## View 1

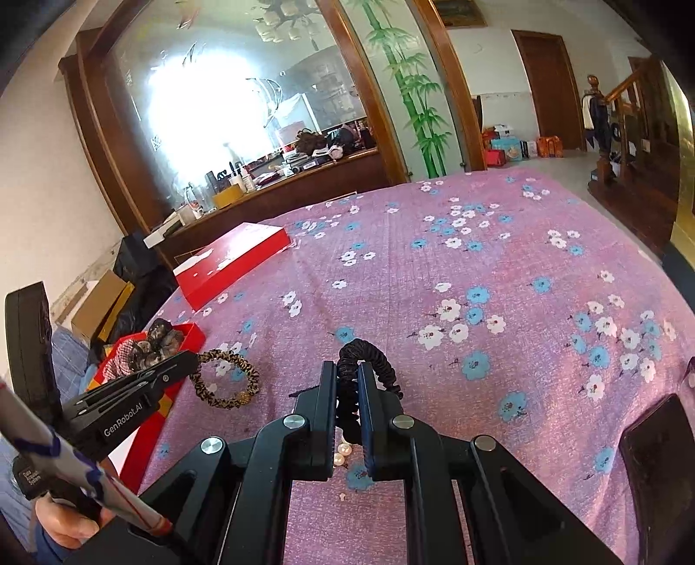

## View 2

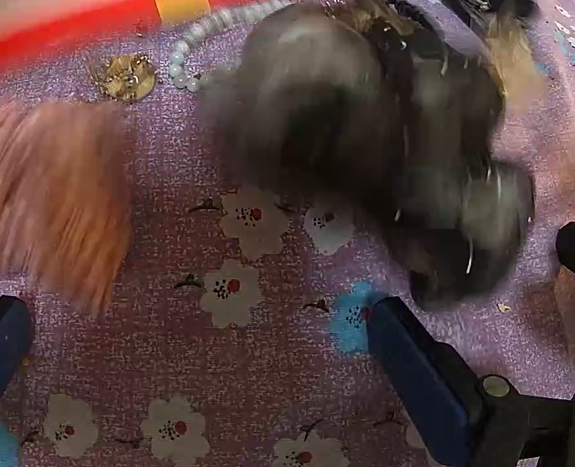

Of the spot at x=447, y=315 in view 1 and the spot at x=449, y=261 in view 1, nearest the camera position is the spot at x=447, y=315 in view 1.
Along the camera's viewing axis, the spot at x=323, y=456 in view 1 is 2.5 inches out.
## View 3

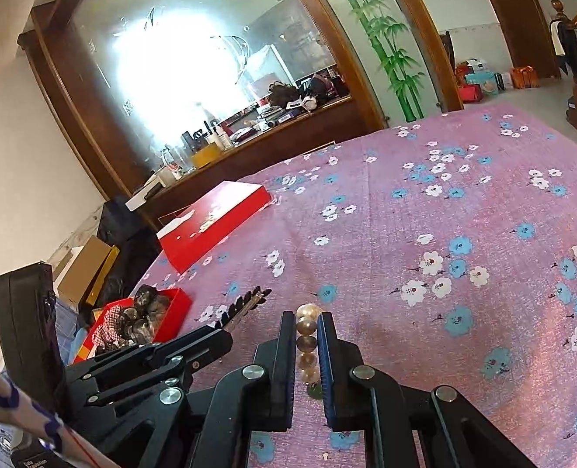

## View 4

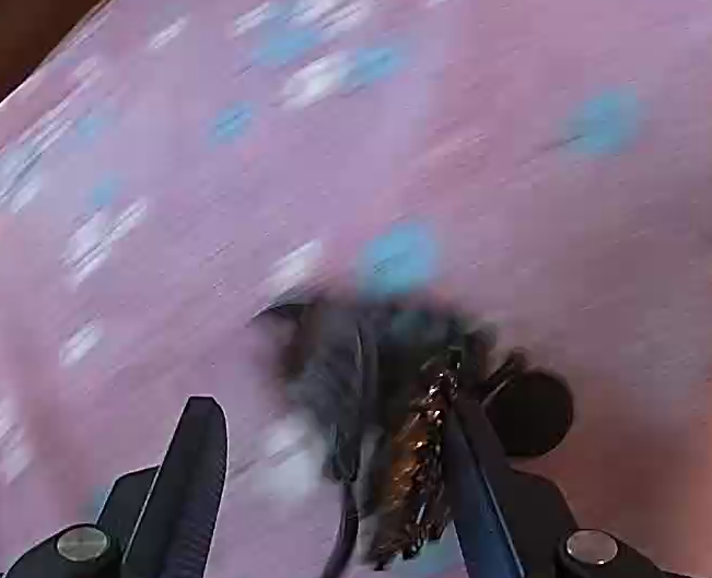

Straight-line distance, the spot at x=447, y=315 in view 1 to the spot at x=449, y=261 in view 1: 3.5 inches.
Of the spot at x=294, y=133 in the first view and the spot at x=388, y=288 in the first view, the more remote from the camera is the spot at x=294, y=133 in the first view.
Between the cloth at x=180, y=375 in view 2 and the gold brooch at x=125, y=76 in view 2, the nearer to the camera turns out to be the cloth.
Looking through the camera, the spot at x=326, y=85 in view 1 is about 26.1 inches away.
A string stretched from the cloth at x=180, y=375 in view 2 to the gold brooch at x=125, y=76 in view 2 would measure 4.8 inches.
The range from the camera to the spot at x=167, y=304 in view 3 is 14.0 inches.
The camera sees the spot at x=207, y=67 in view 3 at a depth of 34.4 inches.
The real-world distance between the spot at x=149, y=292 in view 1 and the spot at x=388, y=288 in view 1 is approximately 48.7 inches.
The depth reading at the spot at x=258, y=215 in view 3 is 20.0 inches.
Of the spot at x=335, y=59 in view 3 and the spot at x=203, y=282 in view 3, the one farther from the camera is the spot at x=335, y=59 in view 3.
